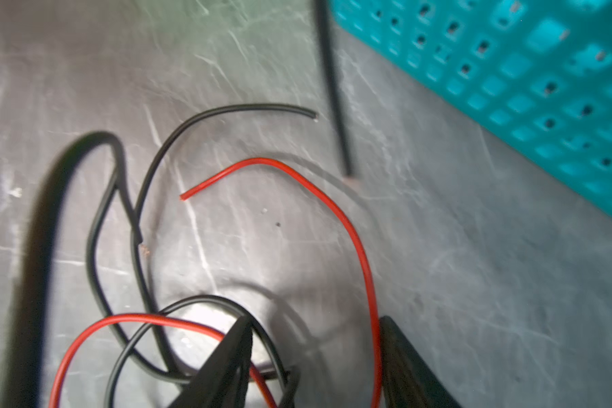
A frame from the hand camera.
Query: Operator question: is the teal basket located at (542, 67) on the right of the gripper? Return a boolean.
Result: True
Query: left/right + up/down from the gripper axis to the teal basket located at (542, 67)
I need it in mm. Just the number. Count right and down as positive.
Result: 64, -90
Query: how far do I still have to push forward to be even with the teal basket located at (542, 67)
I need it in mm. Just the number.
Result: 13
